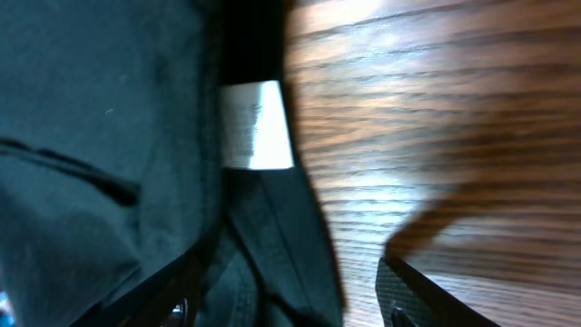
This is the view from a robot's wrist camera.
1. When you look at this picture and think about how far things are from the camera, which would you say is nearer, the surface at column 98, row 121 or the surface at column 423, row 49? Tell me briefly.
Pretty sure it's the surface at column 423, row 49.
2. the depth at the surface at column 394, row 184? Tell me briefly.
I'd say 0.085m.
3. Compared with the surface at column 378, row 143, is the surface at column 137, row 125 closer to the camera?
No.
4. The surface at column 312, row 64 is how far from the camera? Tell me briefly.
The camera is 0.079m from the surface at column 312, row 64.
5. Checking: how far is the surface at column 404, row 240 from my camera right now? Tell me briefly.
Estimated at 0.092m.
